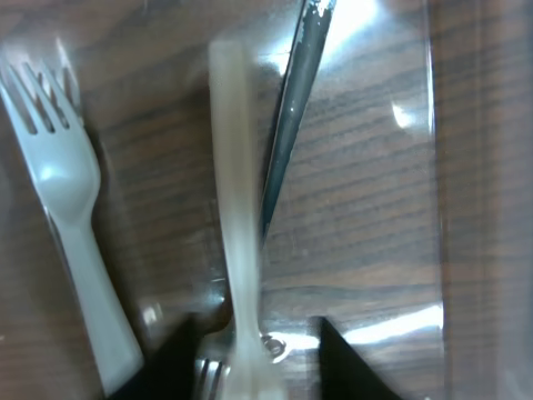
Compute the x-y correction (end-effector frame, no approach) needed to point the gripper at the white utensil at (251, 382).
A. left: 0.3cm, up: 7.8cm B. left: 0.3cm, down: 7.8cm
B
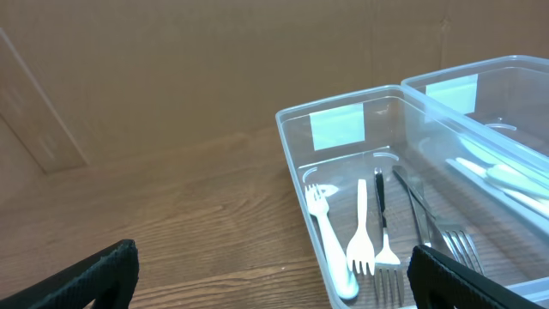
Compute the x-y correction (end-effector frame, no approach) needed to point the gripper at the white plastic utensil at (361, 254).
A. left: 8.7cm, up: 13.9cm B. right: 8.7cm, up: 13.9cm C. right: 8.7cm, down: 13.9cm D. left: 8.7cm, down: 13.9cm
C
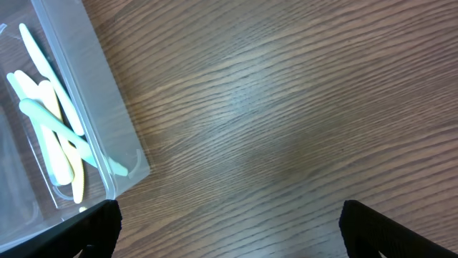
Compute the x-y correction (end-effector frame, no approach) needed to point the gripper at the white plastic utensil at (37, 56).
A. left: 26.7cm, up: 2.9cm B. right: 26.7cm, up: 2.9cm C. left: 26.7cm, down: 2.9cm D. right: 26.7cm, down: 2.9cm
A
